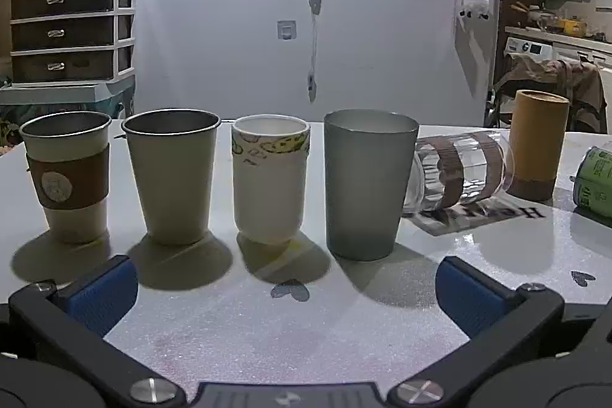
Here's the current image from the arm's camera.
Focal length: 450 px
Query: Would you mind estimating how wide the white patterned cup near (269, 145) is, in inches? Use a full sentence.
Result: The estimated width of the white patterned cup near (269, 145) is 2.2 inches.
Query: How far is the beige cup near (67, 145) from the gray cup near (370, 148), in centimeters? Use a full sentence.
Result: The beige cup near (67, 145) and the gray cup near (370, 148) are 22.9 centimeters apart.
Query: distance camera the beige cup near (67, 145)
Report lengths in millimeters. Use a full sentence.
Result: The distance from the camera to the beige cup near (67, 145) is 321 millimeters.
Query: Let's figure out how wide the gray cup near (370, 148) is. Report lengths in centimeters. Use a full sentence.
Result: The real-world width of the gray cup near (370, 148) is close to 6.3 centimeters.
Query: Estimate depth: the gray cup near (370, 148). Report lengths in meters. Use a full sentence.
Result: From the lens, the gray cup near (370, 148) is about 0.321 meters away.
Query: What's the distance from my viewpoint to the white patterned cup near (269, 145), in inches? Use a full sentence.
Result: The camera is separated from the white patterned cup near (269, 145) by 13.2 inches.
